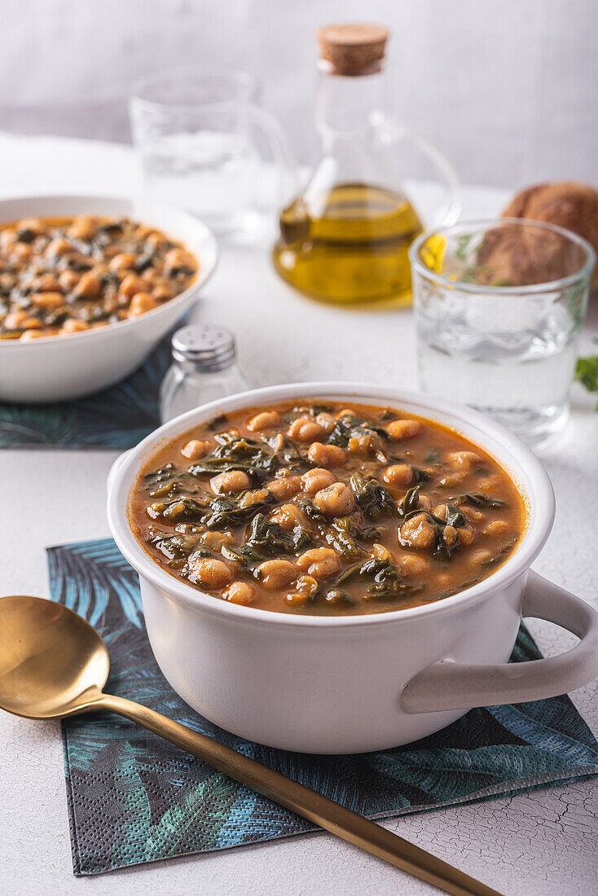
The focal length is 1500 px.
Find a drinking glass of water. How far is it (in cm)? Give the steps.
Position in the image: (208, 143)
Edges: (154, 73), (260, 213)
Span in the image = sqrt((260 - 154)^2 + (213 - 73)^2) = 176 px
Physical span: about 10.9 cm
Distance from the camera = focal length * physical span / span in the image = 1500 * 10.9 / 176 = 92.9 cm
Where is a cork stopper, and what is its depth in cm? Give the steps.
Position in the image: (351, 48)
Edges: (320, 51), (384, 45)
Span in the image = sqrt((384 - 320)^2 + (51 - 45)^2) = 64 px
Physical span: about 3.5 cm
Distance from the camera = focal length * physical span / span in the image = 1500 * 3.5 / 64 = 82.0 cm
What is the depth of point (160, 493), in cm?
60.0
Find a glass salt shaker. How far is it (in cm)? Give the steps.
Position in the image: (200, 369)
Edges: (164, 422), (226, 330)
Span in the image = sqrt((226 - 164)^2 + (422 - 330)^2) = 111 px
Physical span: about 5.4 cm
Distance from the camera = focal length * physical span / span in the image = 1500 * 5.4 / 111 = 73.0 cm
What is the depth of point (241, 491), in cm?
60.3
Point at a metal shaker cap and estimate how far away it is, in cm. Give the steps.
Position in the image: (204, 347)
Edges: (172, 341), (235, 352)
Span in the image = sqrt((235 - 172)^2 + (352 - 341)^2) = 64 px
Physical span: about 3.1 cm
Distance from the camera = focal length * physical span / span in the image = 1500 * 3.1 / 64 = 72.7 cm
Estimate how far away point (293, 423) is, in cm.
63.8
